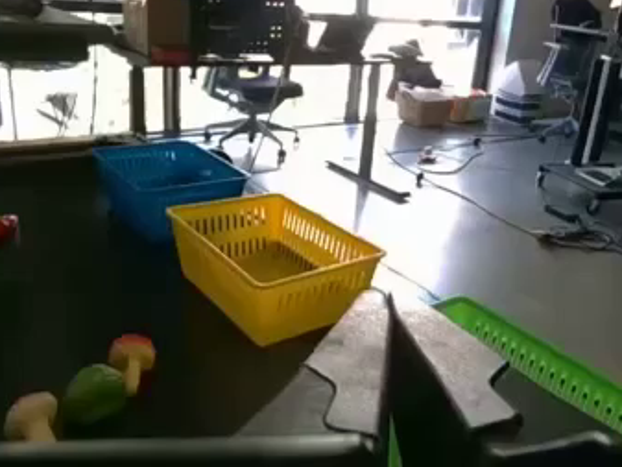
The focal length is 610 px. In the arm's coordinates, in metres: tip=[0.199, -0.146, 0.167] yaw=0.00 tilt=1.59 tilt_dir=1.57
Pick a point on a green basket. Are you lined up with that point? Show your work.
Green basket: pixel (560, 370)
Spot straight below the gripper: below the picture
Error right in the picture ≈ 0.128 m
Error up in the picture ≈ 0.194 m
Picture right, in the arm's axes = (cos(yaw), sin(yaw)) = (cos(0.00), sin(0.00)) = (1.000, 0.000)
Picture up, in the arm's axes = (-sin(yaw), cos(yaw)) = (0.000, 1.000)
Move = error right × picture right + error up × picture up = 0.128 × (1.000, 0.000) + 0.194 × (0.000, 1.000) = (0.128, 0.194) m
New position = tip + move = (0.199, -0.146) + (0.128, 0.194) = (0.327, 0.048) m
Distance to move = √(0.128² + 0.194²) = 0.232 m
Lined up (within 0.02 m)? 0.232 ≥ 0.02, so no
